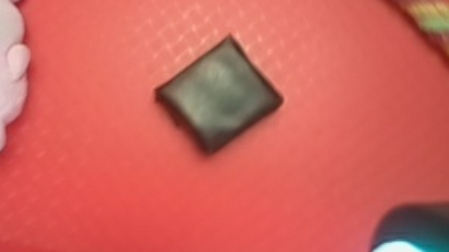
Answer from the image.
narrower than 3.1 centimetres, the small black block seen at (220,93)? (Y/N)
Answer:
N
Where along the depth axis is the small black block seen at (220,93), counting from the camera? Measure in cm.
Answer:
23.9 centimetres
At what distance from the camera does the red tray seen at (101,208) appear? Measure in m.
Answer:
0.256 metres
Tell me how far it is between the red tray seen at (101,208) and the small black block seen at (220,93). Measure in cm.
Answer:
8.5 centimetres
